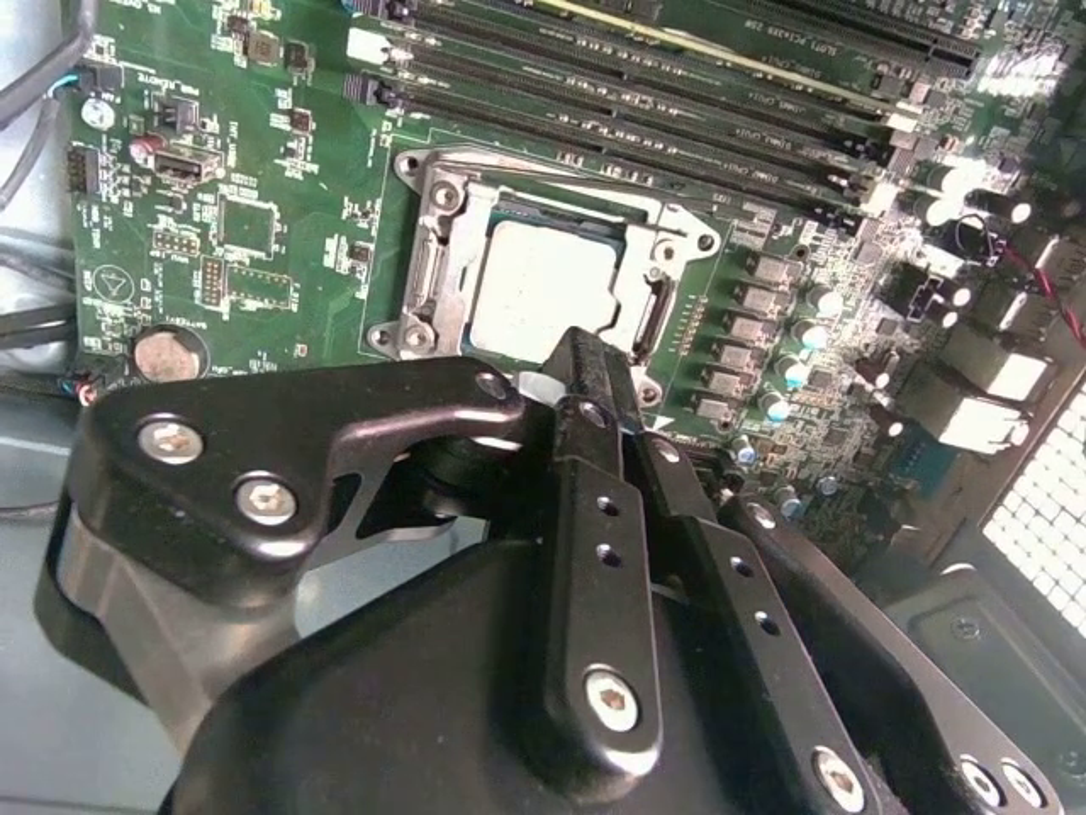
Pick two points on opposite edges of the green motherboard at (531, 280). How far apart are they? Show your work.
Physical size: about 30.2 cm
Opposite edges: (78, 280), (1003, 280)
Size in the image = 1003 - 78 = 925 px
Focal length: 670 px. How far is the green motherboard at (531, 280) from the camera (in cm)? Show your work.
Distance = focal length * physical size / size in the image = 670 * 30.2 / 925 = 21.9 cm
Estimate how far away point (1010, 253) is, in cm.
20.2
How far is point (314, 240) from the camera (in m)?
0.210
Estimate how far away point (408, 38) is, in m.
0.181
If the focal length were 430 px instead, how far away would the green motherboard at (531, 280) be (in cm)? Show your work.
Distance = focal length * physical size / size in the image = 430 * 30.2 / 925 = 14.0 cm
